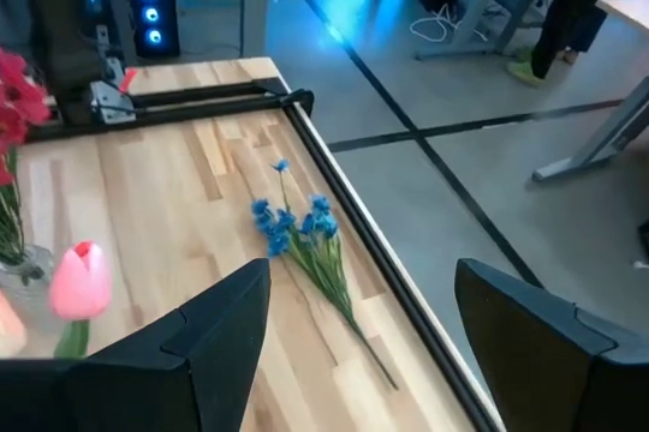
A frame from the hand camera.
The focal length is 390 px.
Query: I need the length of the pink tulip @ x=79, y=288. In inches, please.
Result: 1.7 in
